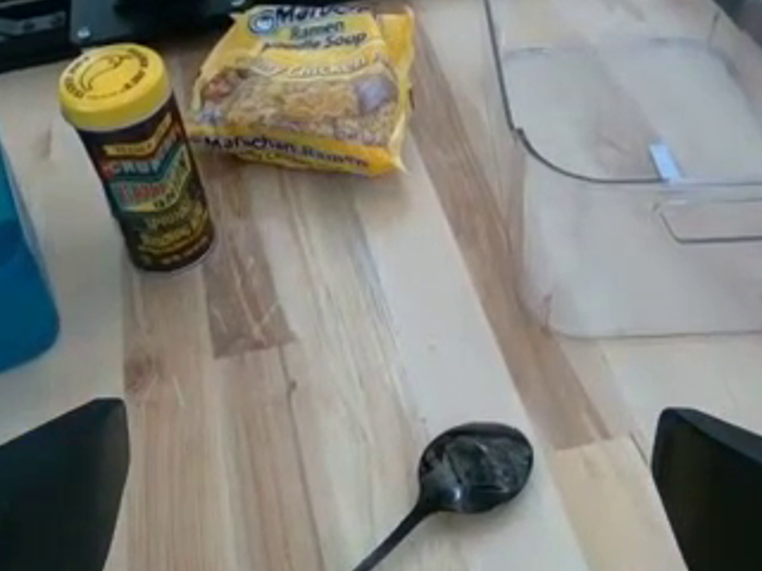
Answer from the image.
<question>Compute the distance along the gripper's forward axis from the finger tips to the black spoon seen at x=479, y=457. Report lengths in centimetres.</question>
<answer>17.9 centimetres</answer>
<question>How far apart sideways are the gripper tips and the lid seen at x=115, y=84, and in what direction (centimetres)?</question>
<answer>Left 10.2 centimetres</answer>
<question>how much distance between gripper fingers and the yellow ramen soup packet seen at x=301, y=96
Report lengths in centimetres.</question>
<answer>34.4 centimetres</answer>
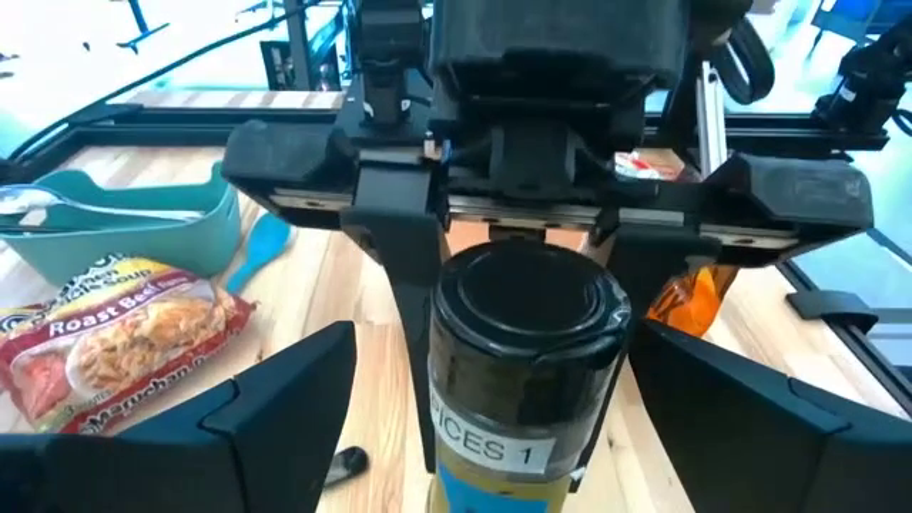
<question>Compute the distance along the gripper's forward axis from the finger tips to the spoon seen at x=23, y=198. Report lengths in centimetres.</question>
<answer>25.0 centimetres</answer>
<question>How far apart sideways are the gripper tips and the spoon seen at x=23, y=198, and in what direction (centimetres)?</question>
<answer>Left 34.8 centimetres</answer>
